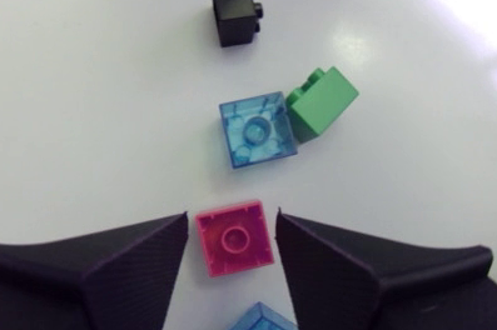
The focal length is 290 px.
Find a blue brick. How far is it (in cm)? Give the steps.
Location: (261, 141)
Opposite edges: (251, 98), (265, 160)
Span in pixels = sqrt((265 - 251)**2 + (160 - 98)**2) = 64 px
Actual span ~ 3.1 cm
Distance = focal length * actual span / span in pixels = 290 * 3.1 / 64 = 14.0 cm
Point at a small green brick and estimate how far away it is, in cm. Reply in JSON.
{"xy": [322, 98], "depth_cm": 12.6}
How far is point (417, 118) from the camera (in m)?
0.156
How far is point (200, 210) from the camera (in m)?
0.151
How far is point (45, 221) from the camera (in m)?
0.149
